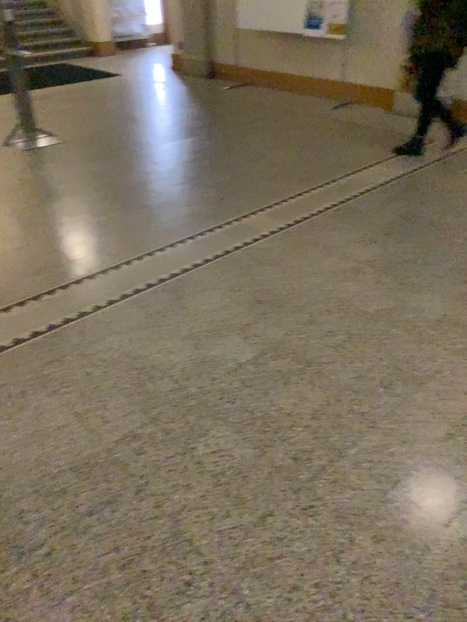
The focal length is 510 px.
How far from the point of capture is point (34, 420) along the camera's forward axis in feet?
6.54

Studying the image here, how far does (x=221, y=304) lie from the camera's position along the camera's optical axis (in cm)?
268

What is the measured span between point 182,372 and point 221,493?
65 cm

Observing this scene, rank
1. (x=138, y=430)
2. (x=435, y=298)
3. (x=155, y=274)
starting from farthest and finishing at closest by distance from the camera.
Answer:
(x=155, y=274), (x=435, y=298), (x=138, y=430)

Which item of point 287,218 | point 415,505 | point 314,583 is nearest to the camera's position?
point 314,583

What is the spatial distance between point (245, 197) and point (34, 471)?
8.78 feet

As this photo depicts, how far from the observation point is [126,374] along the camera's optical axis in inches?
87.4

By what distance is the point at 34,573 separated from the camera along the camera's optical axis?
58.3 inches

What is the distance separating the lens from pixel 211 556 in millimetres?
1514

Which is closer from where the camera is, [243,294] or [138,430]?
[138,430]

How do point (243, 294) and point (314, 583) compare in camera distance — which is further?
point (243, 294)

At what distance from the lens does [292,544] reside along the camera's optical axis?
60.7 inches

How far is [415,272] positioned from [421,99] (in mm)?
2093

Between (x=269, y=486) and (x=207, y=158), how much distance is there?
3.59 metres

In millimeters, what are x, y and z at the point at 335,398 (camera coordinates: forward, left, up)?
(2066, -414, -378)

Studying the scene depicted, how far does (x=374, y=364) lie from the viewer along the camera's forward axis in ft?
7.32

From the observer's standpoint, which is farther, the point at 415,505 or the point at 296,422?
the point at 296,422

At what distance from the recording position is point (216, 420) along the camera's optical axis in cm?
198

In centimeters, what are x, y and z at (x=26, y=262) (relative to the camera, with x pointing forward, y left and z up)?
(312, 125, 25)

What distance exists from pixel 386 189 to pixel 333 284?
1552mm

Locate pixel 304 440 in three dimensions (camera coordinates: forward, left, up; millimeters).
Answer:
(1889, -263, -498)

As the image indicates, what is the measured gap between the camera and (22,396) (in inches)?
83.3

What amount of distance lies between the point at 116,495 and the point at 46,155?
400cm
